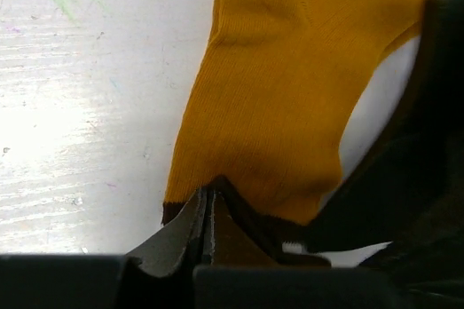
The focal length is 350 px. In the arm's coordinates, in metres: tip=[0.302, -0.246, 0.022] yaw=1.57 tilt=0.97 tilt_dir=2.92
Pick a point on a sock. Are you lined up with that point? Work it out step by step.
Sock: pixel (308, 15)
Where the gripper would land if it went straight down: (203, 197)
Error right in the picture ≈ 0.050 m
Error up in the picture ≈ 0.090 m
Picture right, in the arm's axes = (cos(yaw), sin(yaw)) = (cos(1.57), sin(1.57)) = (0.001, 1.000)
Picture up, in the arm's axes = (-sin(yaw), cos(yaw)) = (-1.000, 0.001)
Move = error right × picture right + error up × picture up = 0.050 × (0.001, 1.000) + 0.090 × (-1.000, 0.001) = (-0.090, 0.050) m
Goal = tip + move = (0.302, -0.246) + (-0.090, 0.050) = (0.212, -0.196) m
Distance to move = √((-0.090)² + 0.050²) = 0.103 m
Lined up (within 0.02 m)? 0.103 ≥ 0.02, so no
